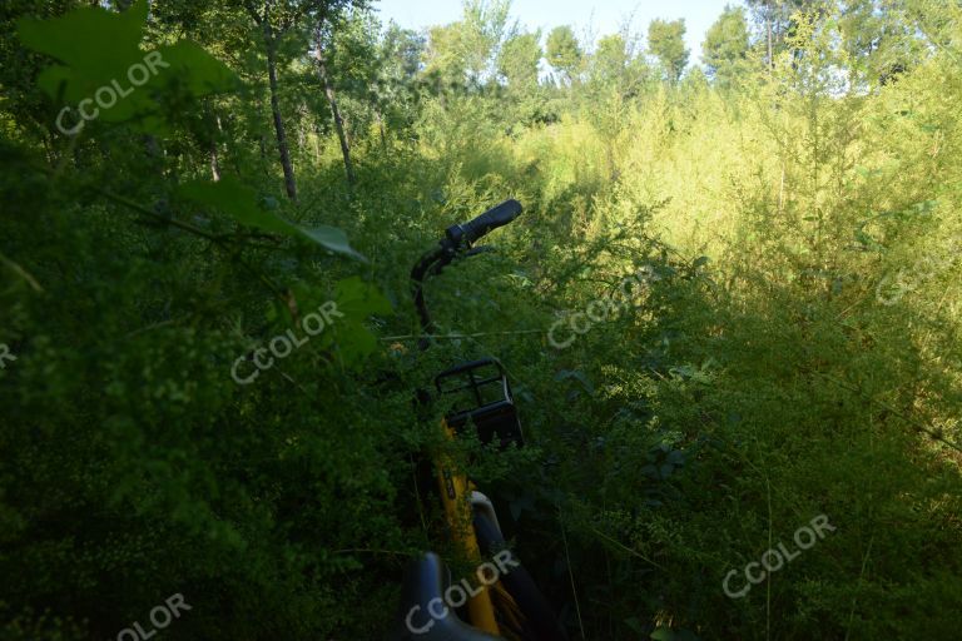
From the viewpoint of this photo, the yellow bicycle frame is 1140 millimeters away.
